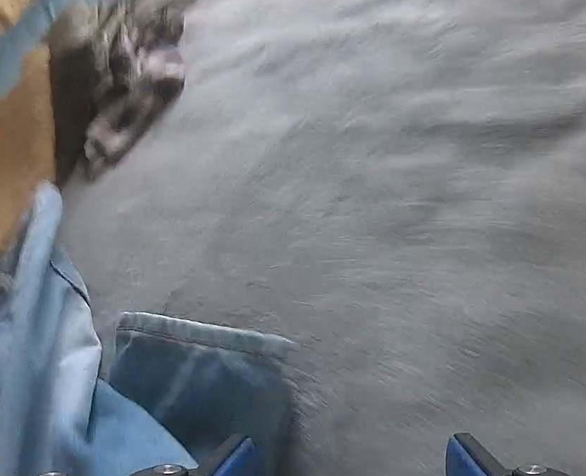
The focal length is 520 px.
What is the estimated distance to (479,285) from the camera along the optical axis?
0.753 feet

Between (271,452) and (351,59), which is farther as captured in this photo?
(351,59)

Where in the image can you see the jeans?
(185, 378)

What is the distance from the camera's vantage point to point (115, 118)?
0.586 meters

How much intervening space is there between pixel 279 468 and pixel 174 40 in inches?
23.89

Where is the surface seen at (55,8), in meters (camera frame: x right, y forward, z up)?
(-0.480, 0.918, 0.472)

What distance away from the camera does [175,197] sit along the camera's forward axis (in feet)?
1.350

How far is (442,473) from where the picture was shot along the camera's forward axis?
186 millimetres

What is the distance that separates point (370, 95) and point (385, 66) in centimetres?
3.4

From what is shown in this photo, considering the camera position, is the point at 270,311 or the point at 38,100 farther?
the point at 38,100

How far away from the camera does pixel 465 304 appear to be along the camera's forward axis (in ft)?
0.746

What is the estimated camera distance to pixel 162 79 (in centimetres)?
55.2

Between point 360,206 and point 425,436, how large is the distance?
0.141 m

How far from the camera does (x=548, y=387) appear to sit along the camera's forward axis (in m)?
0.185

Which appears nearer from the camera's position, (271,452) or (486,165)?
(271,452)

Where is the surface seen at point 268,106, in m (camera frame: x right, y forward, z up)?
(-0.021, 0.424, 0.107)

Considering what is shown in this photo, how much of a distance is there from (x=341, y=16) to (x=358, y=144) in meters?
0.200

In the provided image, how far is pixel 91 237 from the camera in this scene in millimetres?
460
